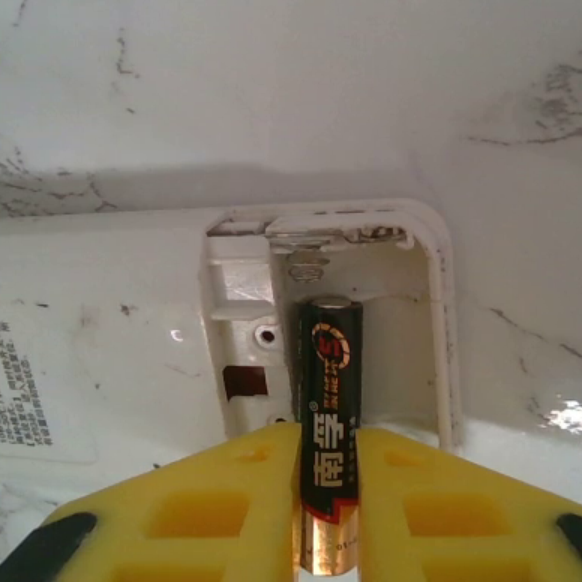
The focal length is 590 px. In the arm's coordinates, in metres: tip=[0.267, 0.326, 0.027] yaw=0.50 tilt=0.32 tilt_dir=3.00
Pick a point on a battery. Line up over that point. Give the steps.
Battery: at (329, 365)
Going straight down, the gripper lands at: (329, 454)
Error right in the picture ≈ 0.000 m
Error up in the picture ≈ 0.015 m
Picture right, in the arm's axes = (cos(yaw), sin(yaw)) = (cos(0.50), sin(0.50)) = (0.878, 0.479)
Picture up, in the arm's axes = (-sin(yaw), cos(yaw)) = (-0.479, 0.878)
Move = error right * picture right + error up * picture up = 0.000 * (0.878, 0.479) + 0.015 * (-0.479, 0.878) = (-0.007, 0.013) m
New position = tip + move = (0.267, 0.326) + (-0.007, 0.013) = (0.260, 0.339) m
Distance to move = sqrt((-0.007)^2 + 0.013^2) = 0.015 m
Lined up before moving (within 0.02 m)? 0.015 < 0.02, so yes
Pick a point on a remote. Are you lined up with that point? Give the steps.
Remote: at (72, 314)
Going straight down, the gripper lands at: (329, 454)
Error right in the picture ≈ -0.044 m
Error up in the picture ≈ 0.020 m
Picture right, in the arm's axes = (cos(yaw), sin(yaw)) = (cos(0.50), sin(0.50)) = (0.878, 0.479)
Picture up, in the arm's axes = (-sin(yaw), cos(yaw)) = (-0.479, 0.878)
Move = error right * picture right + error up * picture up = -0.044 * (0.878, 0.479) + 0.020 * (-0.479, 0.878) = (-0.048, -0.004) m
New position = tip + move = (0.267, 0.326) + (-0.048, -0.004) = (0.219, 0.322) m
Distance to move = sqrt((-0.048)^2 + (-0.004)^2) = 0.048 m
Lined up (within 0.02 m)? 0.048 >= 0.02, so no
